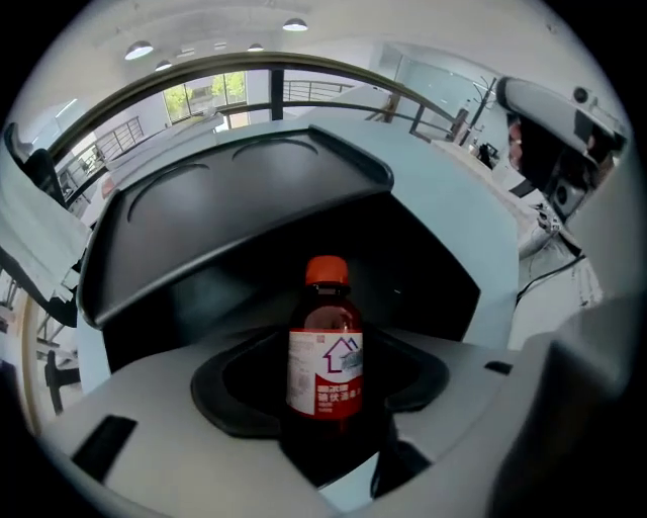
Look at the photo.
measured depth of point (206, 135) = 0.273 meters
